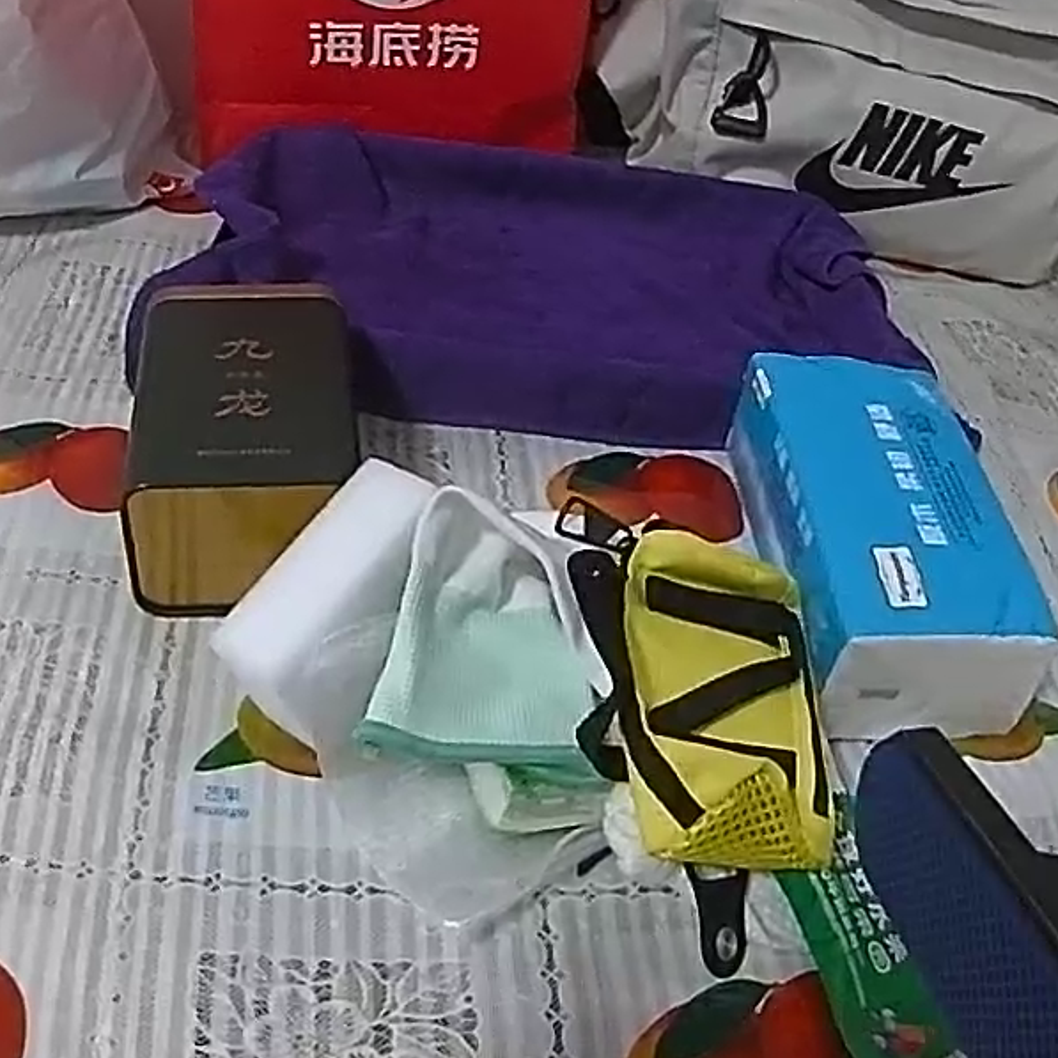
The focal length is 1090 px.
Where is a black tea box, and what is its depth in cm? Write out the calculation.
Location: (238, 436)
Edges: (126, 452), (360, 452)
Size in the image = 360 − 126 = 234 px
Real size ≈ 7.9 cm
Depth = focal length × real size ÷ size in the image = 1090 × 7.9 ÷ 234 = 36.8 cm
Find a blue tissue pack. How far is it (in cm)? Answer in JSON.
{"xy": [894, 534], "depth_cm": 35.0}
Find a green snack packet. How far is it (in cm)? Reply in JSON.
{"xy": [867, 968], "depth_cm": 27.2}
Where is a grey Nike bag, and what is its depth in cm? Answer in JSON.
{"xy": [867, 117], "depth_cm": 58.1}
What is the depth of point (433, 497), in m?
0.326
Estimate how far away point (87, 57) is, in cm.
54.1
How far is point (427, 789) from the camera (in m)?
0.325
